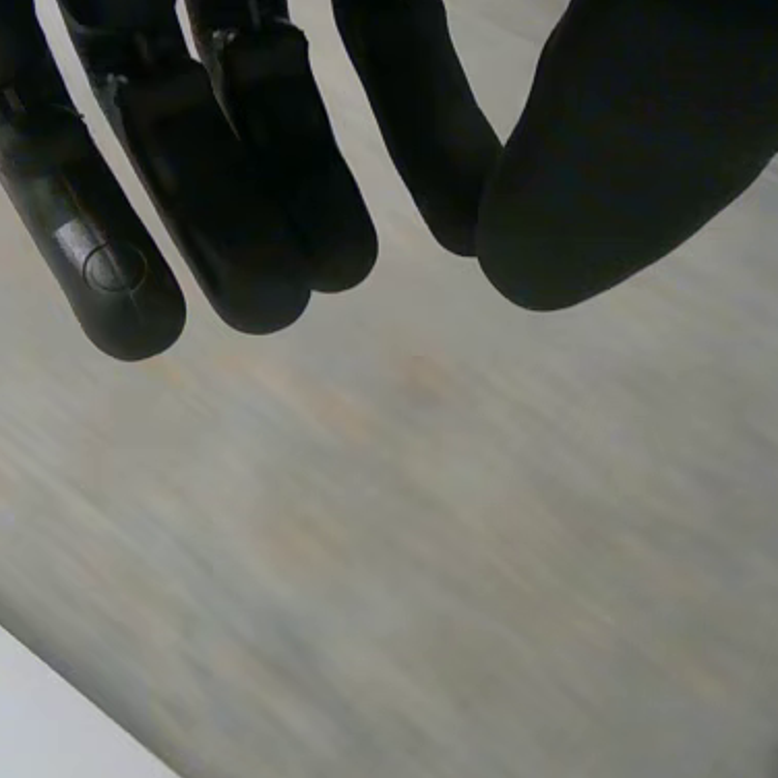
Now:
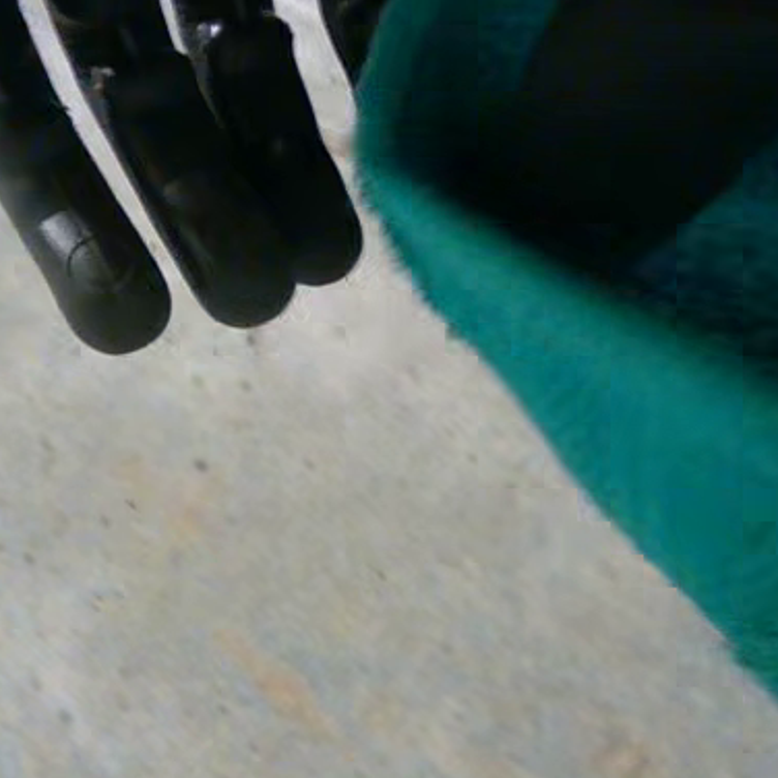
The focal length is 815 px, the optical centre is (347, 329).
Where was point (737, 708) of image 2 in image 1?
[471, 301]
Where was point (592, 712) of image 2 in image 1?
[363, 315]
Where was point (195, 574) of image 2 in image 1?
[16, 236]
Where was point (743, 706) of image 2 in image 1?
[476, 299]
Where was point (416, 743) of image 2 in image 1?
[222, 353]
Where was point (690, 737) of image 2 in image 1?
[435, 325]
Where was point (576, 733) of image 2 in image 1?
[350, 332]
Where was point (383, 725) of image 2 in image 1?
[194, 342]
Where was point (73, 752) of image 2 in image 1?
out of view
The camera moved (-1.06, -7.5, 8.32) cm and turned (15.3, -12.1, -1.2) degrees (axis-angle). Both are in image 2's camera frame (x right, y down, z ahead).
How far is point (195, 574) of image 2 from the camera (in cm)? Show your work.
Same point in image 1: (16, 236)
Lens distortion: small
Without the rotation = (16, 236) rotated by (-15.3, 12.1, 1.2) degrees = (203, 450)
Disparity in y = 450 - 574 = -124 px
Pixels from centre = 450 - 329 = 121 px
Depth = (focal length * move down - pixels from centre * move ahead) / disparity = (815 * (-7.5) - 121 * 8.32) / (-124) = (-6112.5 - 1006.72) / (-124) = -7119.22 / (-124) = 57.4 cm
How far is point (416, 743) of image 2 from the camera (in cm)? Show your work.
Same point in image 1: (222, 353)
Lens distortion: small
Without the rotation = (222, 353) rotated by (-15.3, 12.1, 1.2) degrees = (392, 576)
Disparity in y = 576 - 743 = -167 px
Pixels from centre = 576 - 329 = 247 px
Depth = (focal length * move down - pixels from centre * move ahead) / disparity = (815 * (-7.5) - 247 * 8.32) / (-167) = (-6112.5 - 2055.04) / (-167) = -8167.54 / (-167) = 48.9 cm
